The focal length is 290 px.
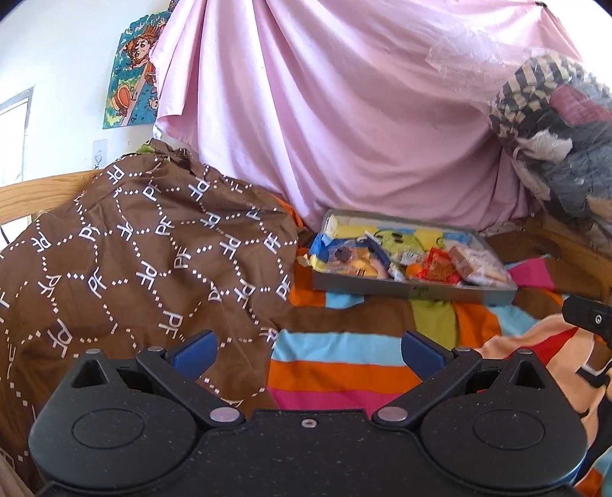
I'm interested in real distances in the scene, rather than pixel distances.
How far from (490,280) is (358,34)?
2.097 ft

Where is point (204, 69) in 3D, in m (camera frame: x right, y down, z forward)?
(-0.243, -0.449, 0.517)

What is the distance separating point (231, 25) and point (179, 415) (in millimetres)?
757

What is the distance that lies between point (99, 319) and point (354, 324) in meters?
0.323

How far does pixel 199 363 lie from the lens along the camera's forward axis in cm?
11.4

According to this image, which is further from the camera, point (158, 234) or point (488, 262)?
point (488, 262)

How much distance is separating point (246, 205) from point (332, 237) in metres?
0.204

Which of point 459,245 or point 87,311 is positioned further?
point 459,245

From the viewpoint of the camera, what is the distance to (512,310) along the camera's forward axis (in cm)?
39.5

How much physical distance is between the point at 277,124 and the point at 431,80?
1.327 feet

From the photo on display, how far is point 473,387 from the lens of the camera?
3.21 inches

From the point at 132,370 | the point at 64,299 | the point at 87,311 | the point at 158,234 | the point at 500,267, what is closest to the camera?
the point at 132,370

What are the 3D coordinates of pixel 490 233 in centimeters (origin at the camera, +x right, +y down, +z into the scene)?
(43.9, -7.3, 59.1)

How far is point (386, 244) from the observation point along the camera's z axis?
0.575 m

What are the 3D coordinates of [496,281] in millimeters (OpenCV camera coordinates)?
(310, 31, 400)

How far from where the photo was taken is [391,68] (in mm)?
551

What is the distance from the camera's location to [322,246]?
20.48 inches

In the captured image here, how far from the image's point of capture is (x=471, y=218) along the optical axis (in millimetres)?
627

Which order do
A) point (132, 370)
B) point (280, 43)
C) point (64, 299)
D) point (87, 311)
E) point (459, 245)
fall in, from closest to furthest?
point (132, 370) < point (64, 299) < point (87, 311) < point (459, 245) < point (280, 43)

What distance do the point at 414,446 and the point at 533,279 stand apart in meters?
0.534

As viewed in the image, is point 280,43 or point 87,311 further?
point 280,43

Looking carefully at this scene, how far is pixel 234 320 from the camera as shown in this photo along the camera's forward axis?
0.336 metres

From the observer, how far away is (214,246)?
38.7cm
